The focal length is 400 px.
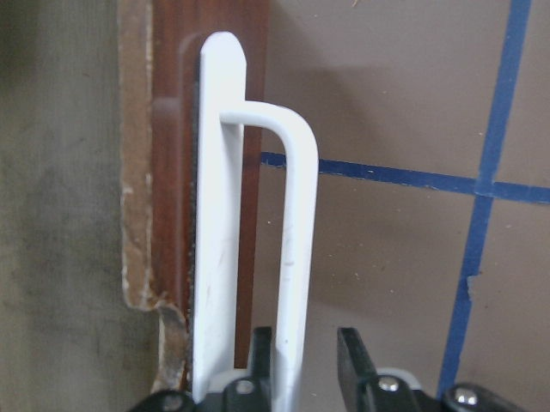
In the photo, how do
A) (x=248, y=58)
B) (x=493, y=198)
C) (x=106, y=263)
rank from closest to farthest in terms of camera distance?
(x=248, y=58), (x=106, y=263), (x=493, y=198)

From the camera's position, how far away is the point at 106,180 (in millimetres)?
180

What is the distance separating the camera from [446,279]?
0.252m

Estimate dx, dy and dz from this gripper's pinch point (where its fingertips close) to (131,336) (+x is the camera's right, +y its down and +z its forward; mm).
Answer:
(-82, 5, 32)

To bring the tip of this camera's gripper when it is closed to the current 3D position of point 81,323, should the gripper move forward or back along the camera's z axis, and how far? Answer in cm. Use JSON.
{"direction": "forward", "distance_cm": 3.8}

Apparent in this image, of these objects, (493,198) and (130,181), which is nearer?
(130,181)

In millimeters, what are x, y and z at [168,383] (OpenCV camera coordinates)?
(-37, 60, 137)

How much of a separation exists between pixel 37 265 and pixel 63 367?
5.6cm

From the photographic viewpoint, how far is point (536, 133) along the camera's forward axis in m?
0.220

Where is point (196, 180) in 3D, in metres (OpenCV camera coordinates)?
(-0.026, -0.009, 0.128)

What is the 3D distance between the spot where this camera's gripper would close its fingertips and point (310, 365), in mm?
159

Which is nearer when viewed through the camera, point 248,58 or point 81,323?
point 248,58

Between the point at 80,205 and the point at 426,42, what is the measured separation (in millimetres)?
213

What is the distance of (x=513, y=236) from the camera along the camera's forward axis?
23.2 centimetres

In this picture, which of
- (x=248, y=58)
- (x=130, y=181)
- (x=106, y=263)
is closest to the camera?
(x=130, y=181)

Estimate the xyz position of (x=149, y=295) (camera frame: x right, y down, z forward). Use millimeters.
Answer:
(-37, 26, 116)

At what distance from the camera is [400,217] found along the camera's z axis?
0.854ft

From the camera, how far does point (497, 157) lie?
231 millimetres

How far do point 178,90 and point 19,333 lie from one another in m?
0.176

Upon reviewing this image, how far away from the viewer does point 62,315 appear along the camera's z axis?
20.0cm

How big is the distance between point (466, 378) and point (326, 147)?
0.176 metres

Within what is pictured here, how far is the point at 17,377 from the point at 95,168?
131 millimetres

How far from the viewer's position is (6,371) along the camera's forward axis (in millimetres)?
217

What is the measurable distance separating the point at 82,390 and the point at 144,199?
0.151 m

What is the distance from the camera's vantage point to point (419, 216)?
10.02 inches

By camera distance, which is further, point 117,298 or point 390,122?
point 390,122

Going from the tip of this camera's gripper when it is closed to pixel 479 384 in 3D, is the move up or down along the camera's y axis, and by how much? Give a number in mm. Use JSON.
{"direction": "down", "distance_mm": 54}
